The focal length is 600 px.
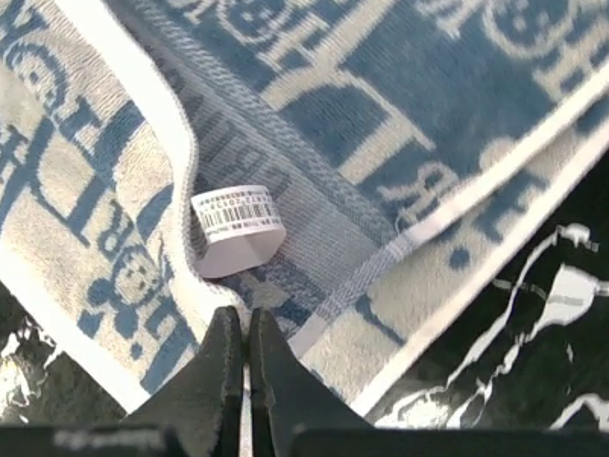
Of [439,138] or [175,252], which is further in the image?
[439,138]

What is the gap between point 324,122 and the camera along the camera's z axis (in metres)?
0.211

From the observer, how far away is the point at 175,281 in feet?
0.561

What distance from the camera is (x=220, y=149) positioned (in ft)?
0.683

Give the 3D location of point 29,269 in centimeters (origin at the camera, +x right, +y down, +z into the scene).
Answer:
(-12.9, 1.9, 26.8)

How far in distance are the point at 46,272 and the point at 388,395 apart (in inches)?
6.32

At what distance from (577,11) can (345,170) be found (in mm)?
86

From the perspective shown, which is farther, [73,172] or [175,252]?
[73,172]

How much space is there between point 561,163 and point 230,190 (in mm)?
105

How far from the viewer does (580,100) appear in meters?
0.191

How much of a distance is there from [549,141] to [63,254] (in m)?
0.200

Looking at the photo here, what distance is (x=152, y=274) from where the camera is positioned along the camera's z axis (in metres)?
0.246

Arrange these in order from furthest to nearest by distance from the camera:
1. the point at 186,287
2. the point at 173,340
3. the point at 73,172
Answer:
the point at 73,172 → the point at 173,340 → the point at 186,287

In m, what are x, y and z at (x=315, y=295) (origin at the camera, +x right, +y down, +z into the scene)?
(0.003, 0.023, 0.207)

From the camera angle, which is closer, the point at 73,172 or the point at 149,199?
the point at 149,199

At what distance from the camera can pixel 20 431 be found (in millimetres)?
33

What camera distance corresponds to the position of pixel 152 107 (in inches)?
7.50

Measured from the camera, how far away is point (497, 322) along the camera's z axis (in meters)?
0.204

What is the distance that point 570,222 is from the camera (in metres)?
0.197

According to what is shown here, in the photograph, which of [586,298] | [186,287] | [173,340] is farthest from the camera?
[173,340]

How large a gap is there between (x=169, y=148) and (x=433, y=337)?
0.111m

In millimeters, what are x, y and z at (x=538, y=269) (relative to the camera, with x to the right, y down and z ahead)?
(76, 14, 200)

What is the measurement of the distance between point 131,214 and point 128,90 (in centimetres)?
4.2
